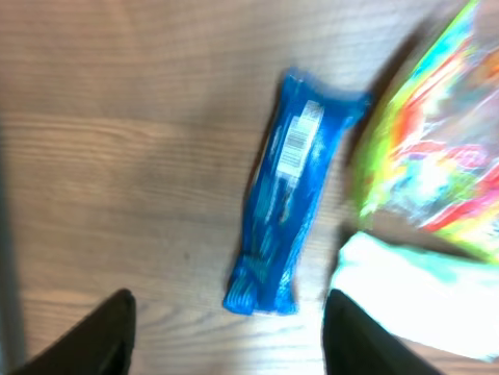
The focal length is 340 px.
* **the blue bar wrapper at (x=319, y=110) forward offset from fingertips along the approach axis (centimeters):** 14
* **fingertips to the white barcode label at (x=303, y=126) along approach axis (centimeters):** 14
* **gripper-frame in-plane TCP move to the white barcode label at (x=303, y=126) (centimeters):** right by 5 and up by 1
* **hand-cam up/down offset from the tool axis to the blue bar wrapper at (x=319, y=110) (centimeters):** up by 2
* **the blue bar wrapper at (x=319, y=110) side relative to gripper (left/right):** right
